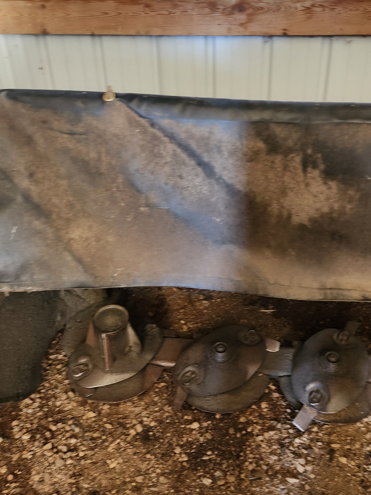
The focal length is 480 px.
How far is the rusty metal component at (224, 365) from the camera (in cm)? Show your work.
Edges: (177, 385), (263, 337)
Physical span ≈ 34.2 cm
Apparent span = √((263 - 177)² + (385 - 337)²) = 98 px
Distance = focal length × physical span / apparent span = 480 × 34.2 / 98 = 167.5 cm
